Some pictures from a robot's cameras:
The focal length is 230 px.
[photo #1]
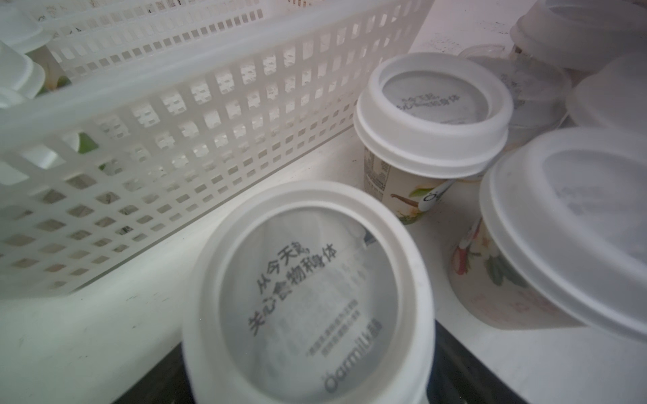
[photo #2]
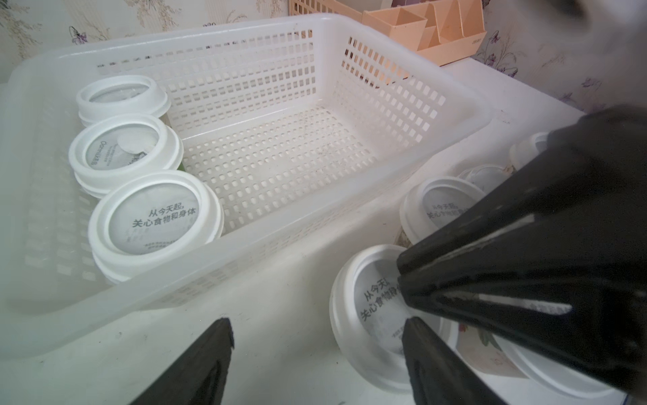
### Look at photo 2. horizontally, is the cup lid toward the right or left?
Left

